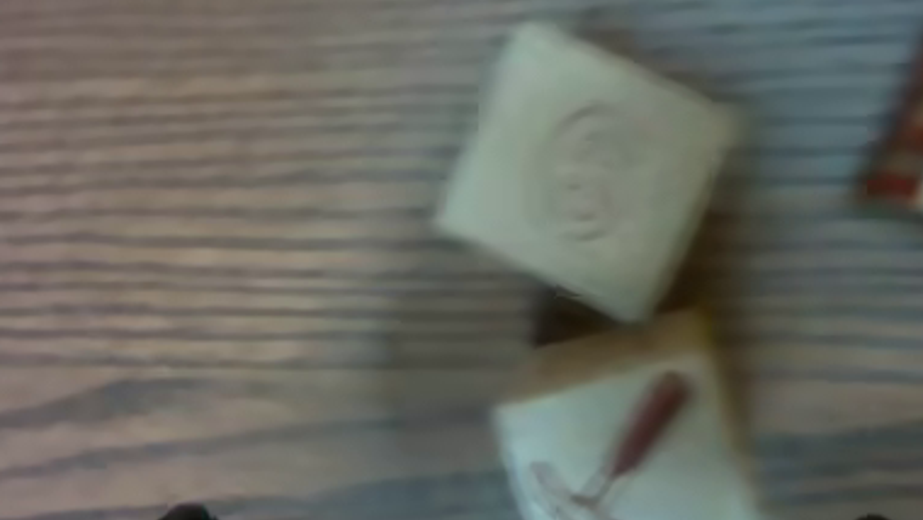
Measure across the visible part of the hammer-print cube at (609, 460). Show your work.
Actual span: about 3.1 cm
Edge pixels: (514, 486), (734, 427)
Span in pixels = sqrt((734 - 514)^2 + (486 - 427)^2) = 228 px
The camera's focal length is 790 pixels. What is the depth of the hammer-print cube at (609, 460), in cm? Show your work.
Depth = focal length * actual span / span in pixels = 790 * 3.1 / 228 = 10.7 cm
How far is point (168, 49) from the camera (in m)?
0.14
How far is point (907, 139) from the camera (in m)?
0.11
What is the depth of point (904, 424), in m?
0.13
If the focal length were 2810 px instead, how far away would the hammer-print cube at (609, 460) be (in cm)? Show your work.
Depth = focal length * actual span / span in pixels = 2810 * 3.1 / 228 = 38.2 cm
